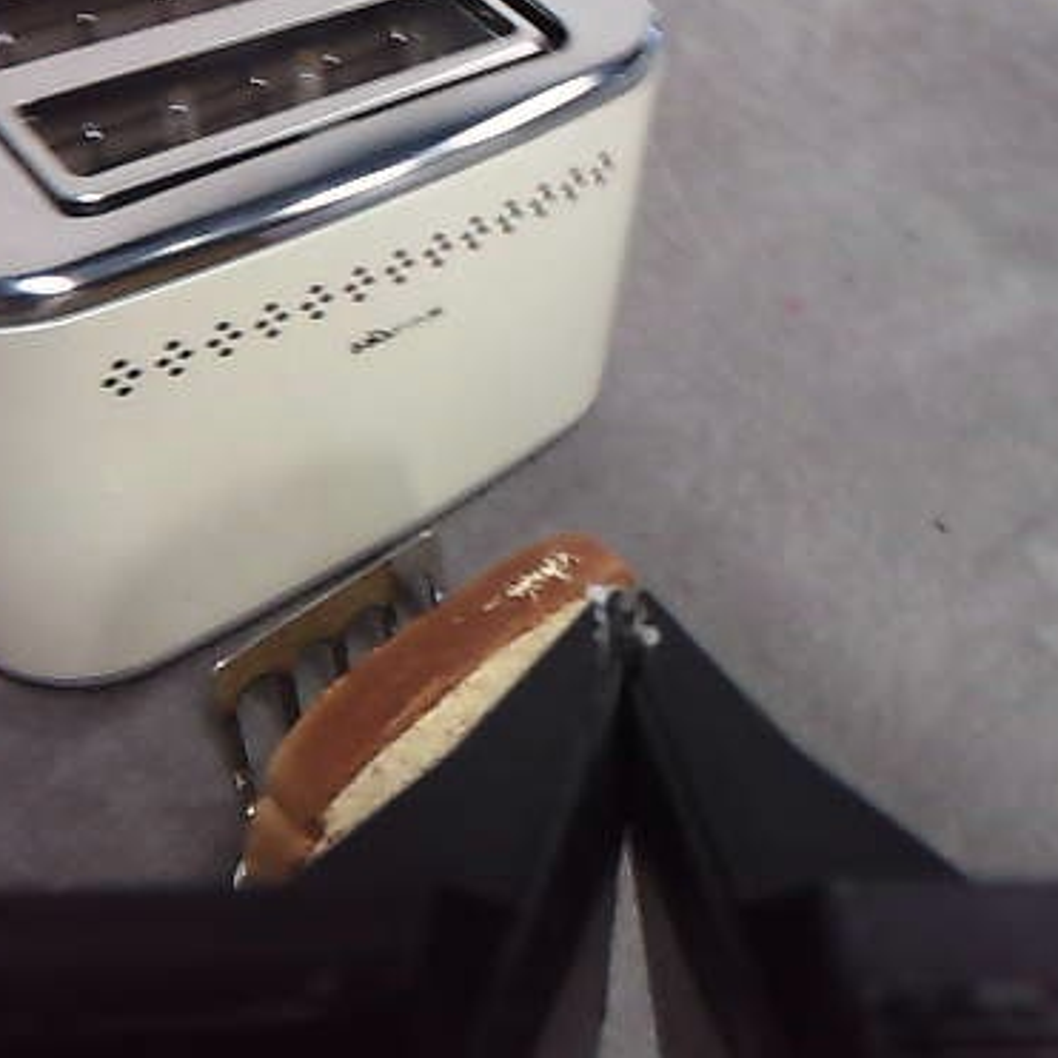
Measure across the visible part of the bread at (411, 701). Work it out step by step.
Real size ≈ 10.1 cm
Edge pixels: (250, 831), (604, 547)
Size in pixels = √((604 − 250)² + (831 − 547)²) = 454 px
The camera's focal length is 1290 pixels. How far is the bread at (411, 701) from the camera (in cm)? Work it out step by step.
Distance = focal length × real size ÷ size in pixels = 1290 × 10.1 ÷ 454 = 28.7 cm
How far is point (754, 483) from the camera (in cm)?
51.7
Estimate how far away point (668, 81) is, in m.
0.716
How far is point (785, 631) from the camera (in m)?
0.468
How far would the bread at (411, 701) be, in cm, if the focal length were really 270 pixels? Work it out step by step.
Distance = focal length × real size ÷ size in pixels = 270 × 10.1 ÷ 454 = 6.0 cm
